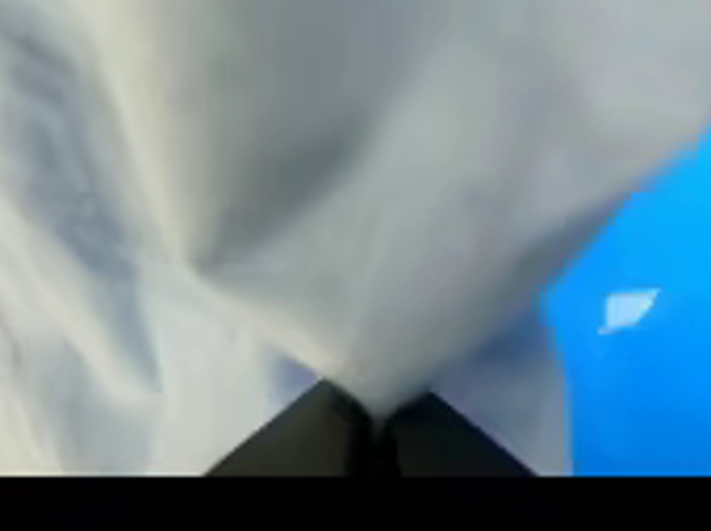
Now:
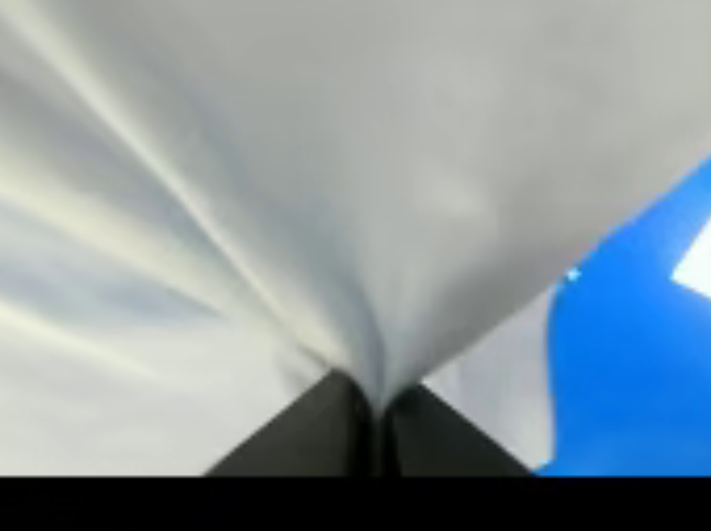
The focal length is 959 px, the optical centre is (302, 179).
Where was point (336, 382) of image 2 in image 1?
on the gripper
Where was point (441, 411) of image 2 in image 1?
on the gripper
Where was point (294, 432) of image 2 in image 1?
on the gripper
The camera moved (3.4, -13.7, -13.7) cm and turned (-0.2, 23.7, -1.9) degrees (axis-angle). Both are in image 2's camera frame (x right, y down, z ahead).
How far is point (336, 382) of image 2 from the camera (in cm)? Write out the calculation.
Match in image 1: it moves with the camera, so can't triangulate
Depth by eye ~ 15.1 cm
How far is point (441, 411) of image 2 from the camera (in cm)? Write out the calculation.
Match in image 1: it moves with the camera, so can't triangulate
Depth by eye ~ 13.9 cm
